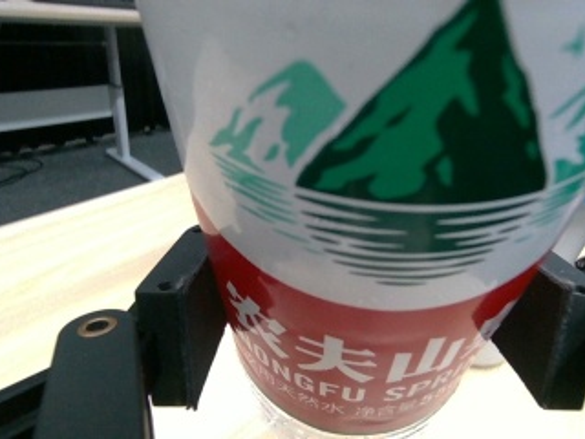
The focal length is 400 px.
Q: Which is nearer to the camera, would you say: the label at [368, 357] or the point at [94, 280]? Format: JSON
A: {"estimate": "label at [368, 357]"}
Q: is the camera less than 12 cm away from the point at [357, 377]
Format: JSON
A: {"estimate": true}
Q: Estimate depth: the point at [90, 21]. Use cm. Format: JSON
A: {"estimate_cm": 142.5}
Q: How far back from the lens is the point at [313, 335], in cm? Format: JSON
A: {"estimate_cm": 6.1}
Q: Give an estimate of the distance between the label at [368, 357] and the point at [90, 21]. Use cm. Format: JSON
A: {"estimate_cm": 169.8}
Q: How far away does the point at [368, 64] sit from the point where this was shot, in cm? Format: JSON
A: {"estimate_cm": 3.5}
